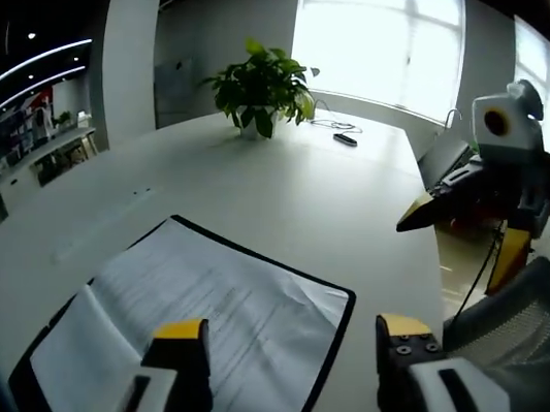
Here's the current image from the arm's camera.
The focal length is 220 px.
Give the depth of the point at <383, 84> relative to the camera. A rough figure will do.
175 cm
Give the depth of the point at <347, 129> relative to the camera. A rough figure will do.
105 cm
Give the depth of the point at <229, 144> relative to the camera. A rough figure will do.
71 cm
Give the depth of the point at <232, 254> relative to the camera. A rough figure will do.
28 cm
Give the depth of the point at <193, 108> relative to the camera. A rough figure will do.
273 cm
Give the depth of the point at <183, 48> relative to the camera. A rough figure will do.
232 cm
